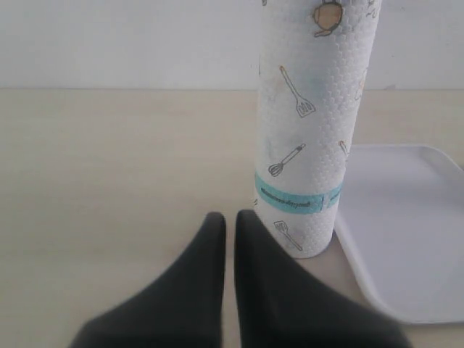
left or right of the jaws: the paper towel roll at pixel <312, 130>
right
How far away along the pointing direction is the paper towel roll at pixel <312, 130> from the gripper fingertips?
about 15.2 cm
